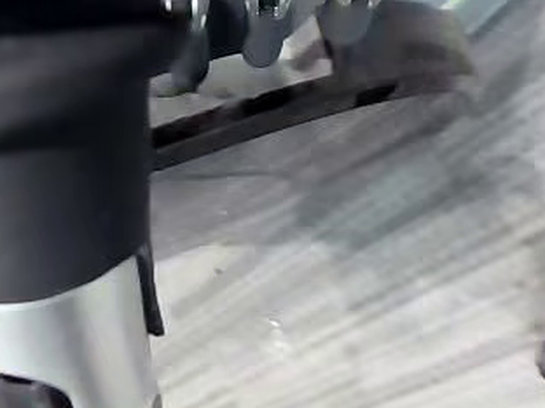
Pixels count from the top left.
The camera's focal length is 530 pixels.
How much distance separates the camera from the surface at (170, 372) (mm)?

969 mm

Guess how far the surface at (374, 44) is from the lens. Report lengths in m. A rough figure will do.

0.19 m

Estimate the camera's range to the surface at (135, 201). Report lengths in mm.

67 mm

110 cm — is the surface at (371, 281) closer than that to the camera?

yes

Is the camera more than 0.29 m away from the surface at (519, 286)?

yes

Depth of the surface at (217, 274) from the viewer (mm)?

865 mm

